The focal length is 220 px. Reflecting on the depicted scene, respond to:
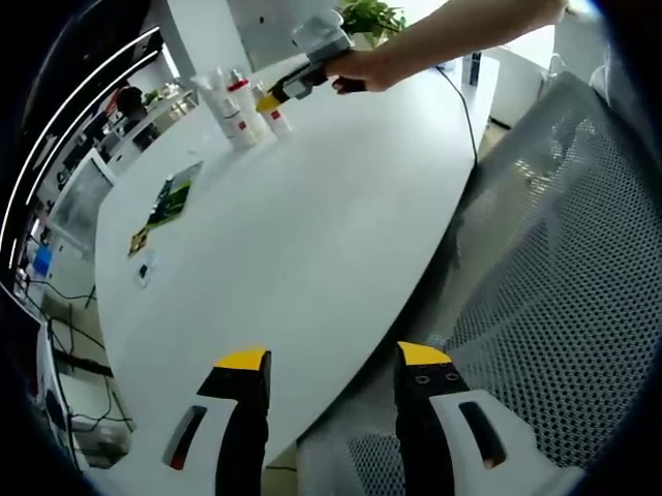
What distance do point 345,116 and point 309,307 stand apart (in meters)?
0.36

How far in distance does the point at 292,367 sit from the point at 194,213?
28.6 cm

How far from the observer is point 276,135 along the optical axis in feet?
1.23

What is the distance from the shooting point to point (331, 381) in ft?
0.55

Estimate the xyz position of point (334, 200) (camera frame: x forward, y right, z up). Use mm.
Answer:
(266, -1, 57)

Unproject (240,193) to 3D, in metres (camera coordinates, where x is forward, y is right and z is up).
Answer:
(0.307, -0.144, 0.082)

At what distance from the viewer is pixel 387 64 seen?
0.21 metres

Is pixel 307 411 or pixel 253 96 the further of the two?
pixel 253 96

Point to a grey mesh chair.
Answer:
[558,269]

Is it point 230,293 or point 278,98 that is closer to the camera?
point 230,293

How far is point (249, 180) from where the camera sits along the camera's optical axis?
0.32m

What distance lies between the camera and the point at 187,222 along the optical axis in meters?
0.30

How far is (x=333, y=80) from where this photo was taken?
0.52 metres

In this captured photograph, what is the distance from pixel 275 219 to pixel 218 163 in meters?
0.23

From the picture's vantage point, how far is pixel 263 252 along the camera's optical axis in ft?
0.81

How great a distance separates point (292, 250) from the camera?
24.0cm

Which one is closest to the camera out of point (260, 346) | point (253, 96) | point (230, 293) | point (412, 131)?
point (260, 346)

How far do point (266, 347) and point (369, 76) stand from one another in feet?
1.16
